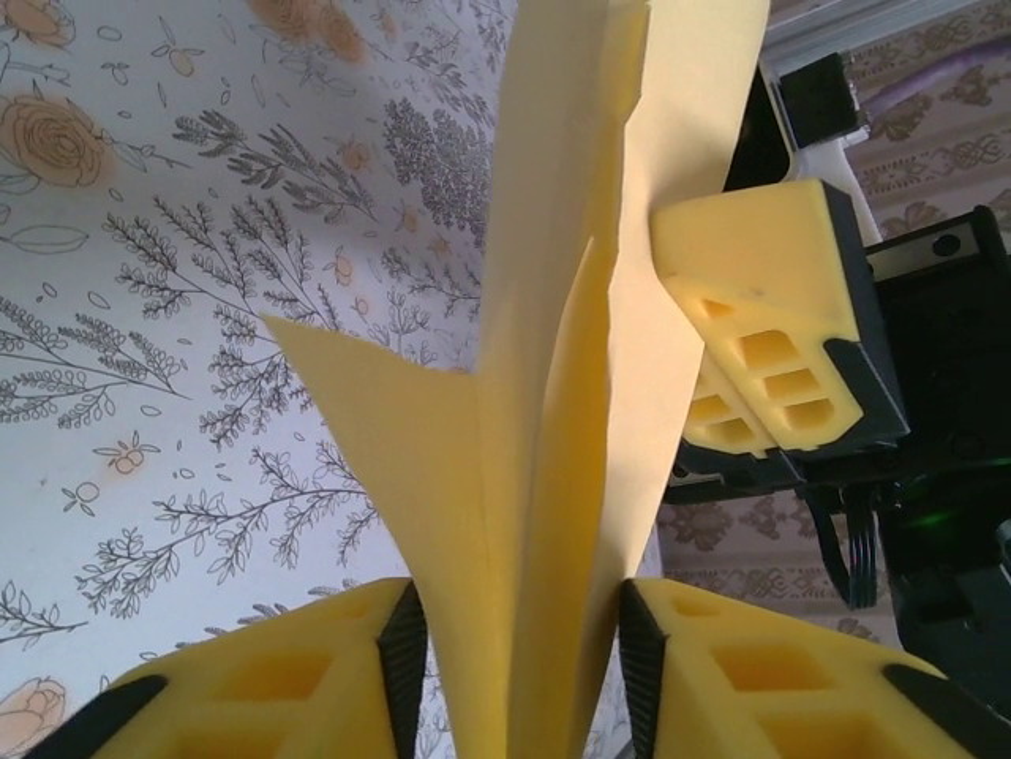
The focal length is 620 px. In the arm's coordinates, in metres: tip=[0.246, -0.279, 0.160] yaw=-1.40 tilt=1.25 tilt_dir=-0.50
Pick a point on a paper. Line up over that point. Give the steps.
Paper: pixel (514, 478)
Spot straight below the gripper: (522, 605)
Error right in the picture ≈ -0.013 m
Error up in the picture ≈ 0.017 m
Picture right, in the arm's axes = (cos(yaw), sin(yaw)) = (cos(-1.40), sin(-1.40)) = (0.170, -0.985)
Picture up, in the arm's axes = (-sin(yaw), cos(yaw)) = (0.985, 0.170)
Move = error right × picture right + error up × picture up = -0.013 × (0.170, -0.985) + 0.017 × (0.985, 0.170) = (0.015, 0.016) m
Target = tip + move = (0.246, -0.279) + (0.015, 0.016) = (0.261, -0.263) m
Distance to move = √(0.015² + 0.016²) = 0.022 m
Lined up already (within 0.02 m)? 0.022 ≥ 0.02, so no
